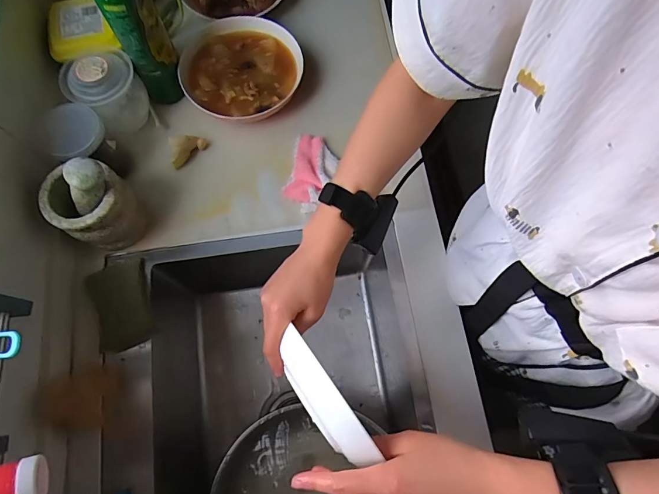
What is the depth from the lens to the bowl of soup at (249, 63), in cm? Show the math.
Edge pixels: (177, 69), (304, 69)
True size parallel to the image plane ≈ 22.0 cm
Size in pixels = 304 − 177 = 127 px
Focal length ≈ 380 px
Depth = focal length × true size / size in pixels = 380 × 22.0 / 127 = 65.8 cm
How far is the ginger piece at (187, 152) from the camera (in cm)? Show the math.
Edge pixels: (170, 145), (210, 145)
True size parallel to the image plane ≈ 6.5 cm
Size in pixels = 210 − 170 = 40 px
Depth = focal length × true size / size in pixels = 380 × 6.5 / 40 = 61.8 cm
